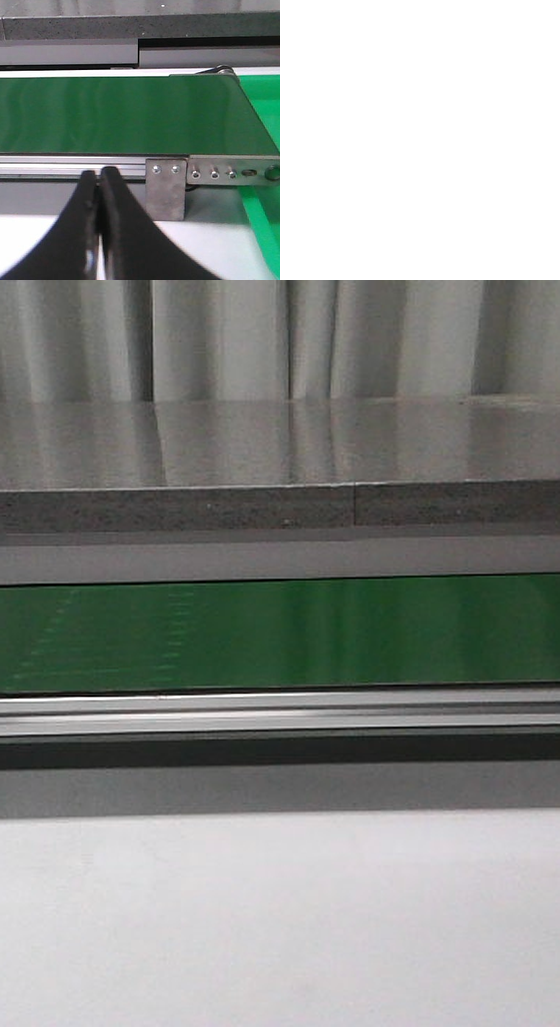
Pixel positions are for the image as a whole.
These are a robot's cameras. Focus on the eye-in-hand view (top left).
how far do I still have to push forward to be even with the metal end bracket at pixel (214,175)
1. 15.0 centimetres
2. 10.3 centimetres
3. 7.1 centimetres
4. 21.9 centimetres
1. 15.0 centimetres

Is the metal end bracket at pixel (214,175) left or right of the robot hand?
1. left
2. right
2. right

